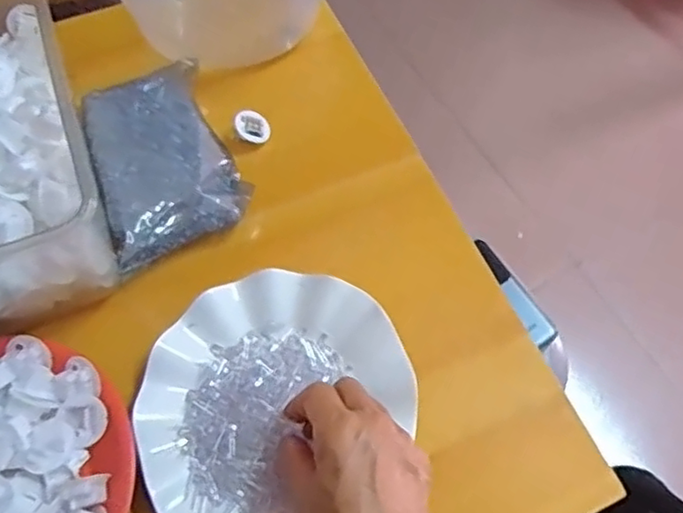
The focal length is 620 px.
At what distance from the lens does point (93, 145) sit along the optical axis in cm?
52.1

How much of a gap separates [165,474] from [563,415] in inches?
10.62

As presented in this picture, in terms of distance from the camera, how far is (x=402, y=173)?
530 mm

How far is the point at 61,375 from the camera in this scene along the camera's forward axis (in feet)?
1.400

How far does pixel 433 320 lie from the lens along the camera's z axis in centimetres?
47.7

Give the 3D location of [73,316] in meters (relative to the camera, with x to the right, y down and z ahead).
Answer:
(-0.208, 0.044, 0.491)

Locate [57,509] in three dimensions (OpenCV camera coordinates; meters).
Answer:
(-0.174, 0.152, 0.399)

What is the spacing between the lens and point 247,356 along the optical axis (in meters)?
0.452

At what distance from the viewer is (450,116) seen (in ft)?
3.963

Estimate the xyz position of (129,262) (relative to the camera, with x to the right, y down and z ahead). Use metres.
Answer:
(-0.163, 0.002, 0.482)

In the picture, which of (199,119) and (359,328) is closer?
(359,328)

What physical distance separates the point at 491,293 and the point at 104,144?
340 mm

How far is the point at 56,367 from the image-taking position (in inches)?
17.19

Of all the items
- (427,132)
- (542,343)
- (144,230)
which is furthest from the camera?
(427,132)

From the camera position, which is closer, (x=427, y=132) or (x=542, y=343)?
(x=542, y=343)

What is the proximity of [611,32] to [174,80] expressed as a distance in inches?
42.88

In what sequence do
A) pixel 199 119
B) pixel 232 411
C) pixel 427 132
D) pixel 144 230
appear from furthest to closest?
pixel 427 132 > pixel 199 119 > pixel 144 230 > pixel 232 411

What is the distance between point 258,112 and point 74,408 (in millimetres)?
284

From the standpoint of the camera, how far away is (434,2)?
4.202 ft

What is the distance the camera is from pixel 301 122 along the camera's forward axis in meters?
0.567

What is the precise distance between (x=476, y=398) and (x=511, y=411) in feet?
0.083

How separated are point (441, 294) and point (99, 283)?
0.838ft

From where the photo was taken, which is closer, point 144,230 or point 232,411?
point 232,411
